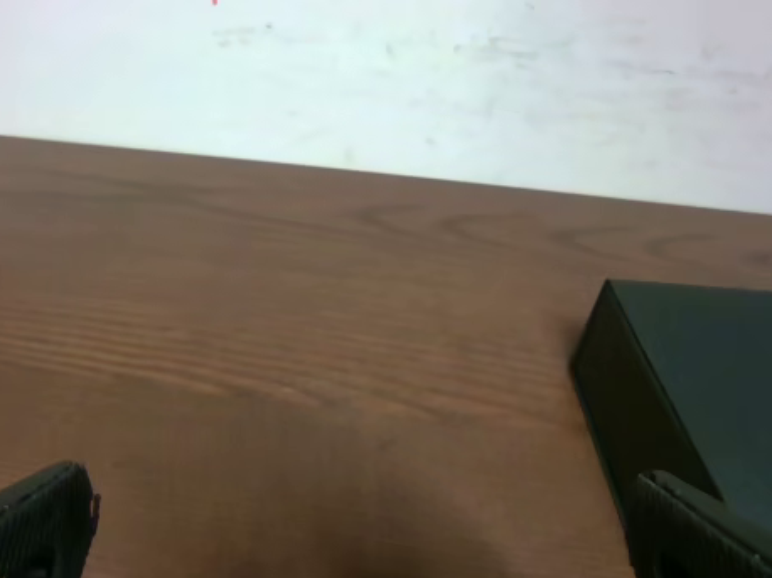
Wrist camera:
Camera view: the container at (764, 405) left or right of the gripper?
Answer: Right.
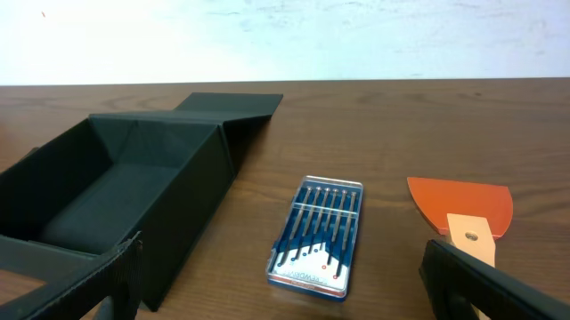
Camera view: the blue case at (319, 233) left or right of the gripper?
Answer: Right.
